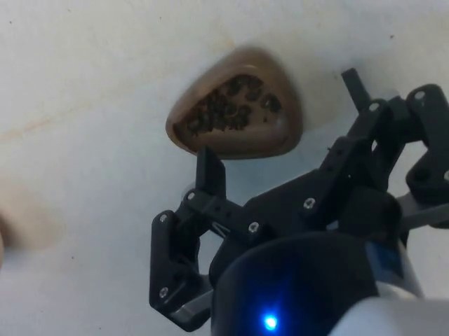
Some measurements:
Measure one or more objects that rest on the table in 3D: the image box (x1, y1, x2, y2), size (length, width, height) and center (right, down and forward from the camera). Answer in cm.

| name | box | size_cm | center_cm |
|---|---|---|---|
| brown ceramic bowl | [166, 48, 302, 159] | [9.2, 7.0, 2.3] | [0.4, -3.9, 28.9] |

